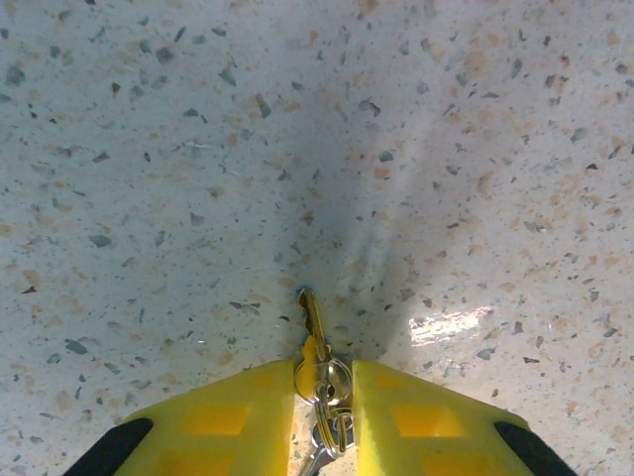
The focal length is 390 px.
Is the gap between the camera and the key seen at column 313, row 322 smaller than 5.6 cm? No
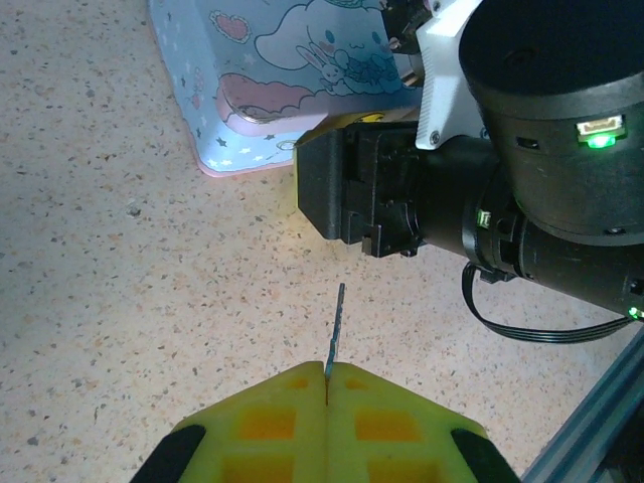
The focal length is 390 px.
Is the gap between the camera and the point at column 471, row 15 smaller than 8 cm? No
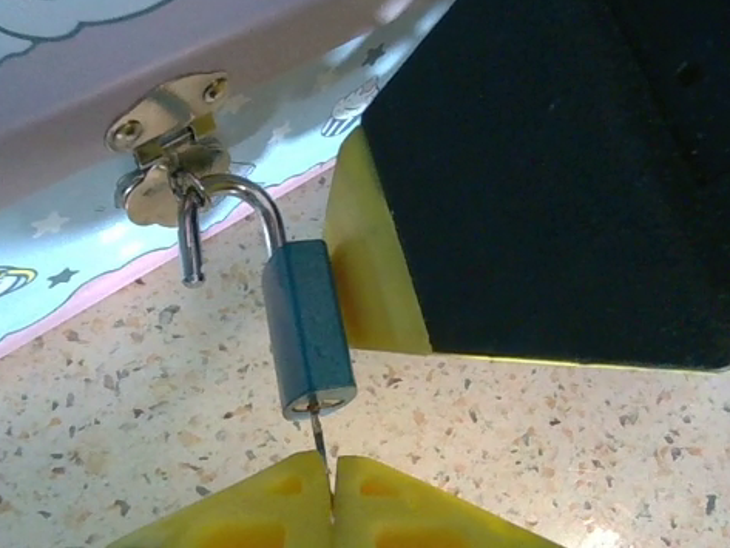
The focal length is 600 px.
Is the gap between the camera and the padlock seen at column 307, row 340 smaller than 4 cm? No
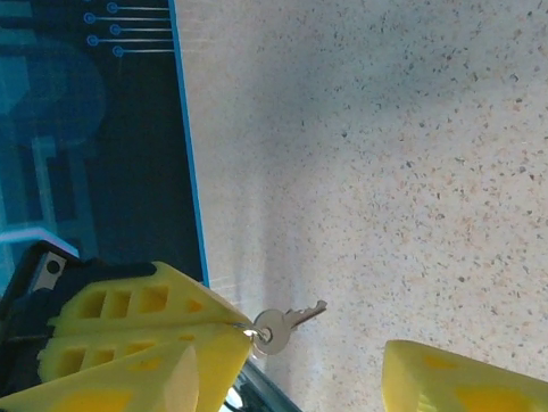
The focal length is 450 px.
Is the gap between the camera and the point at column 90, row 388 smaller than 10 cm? Yes
